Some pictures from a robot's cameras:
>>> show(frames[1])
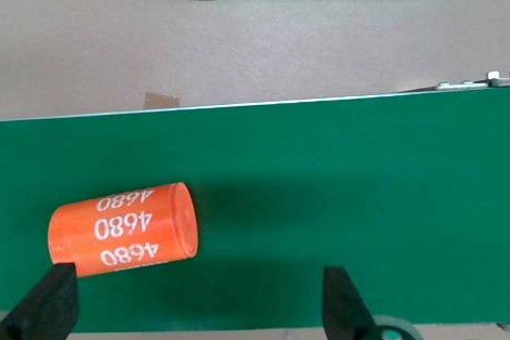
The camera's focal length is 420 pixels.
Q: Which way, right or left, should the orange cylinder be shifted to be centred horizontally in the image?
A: Right
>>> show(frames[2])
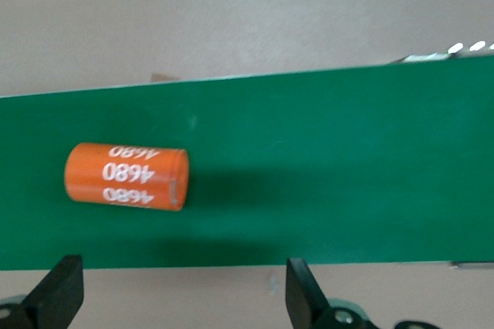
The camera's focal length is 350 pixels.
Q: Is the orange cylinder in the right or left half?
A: Left
